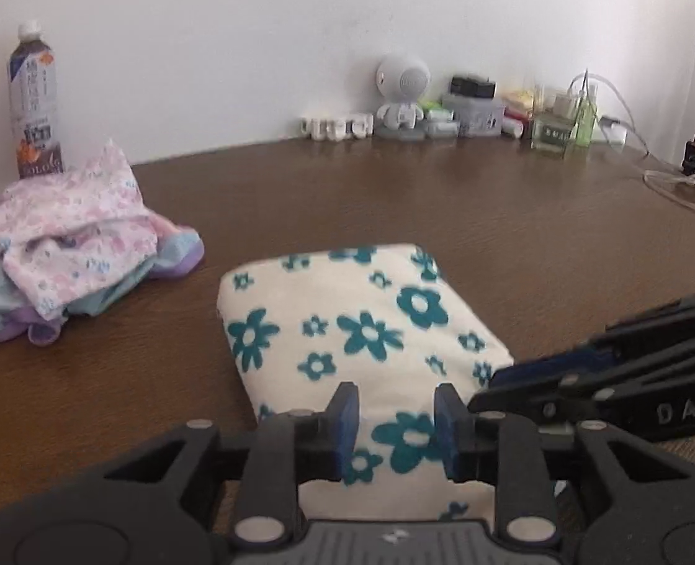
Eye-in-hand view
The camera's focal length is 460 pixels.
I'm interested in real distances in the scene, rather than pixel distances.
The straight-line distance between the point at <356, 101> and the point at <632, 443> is 71 centimetres.
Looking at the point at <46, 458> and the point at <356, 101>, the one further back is the point at <356, 101>.
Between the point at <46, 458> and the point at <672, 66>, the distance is 170 centimetres.
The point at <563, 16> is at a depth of 81 centimetres.
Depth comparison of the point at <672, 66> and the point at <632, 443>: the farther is the point at <672, 66>.
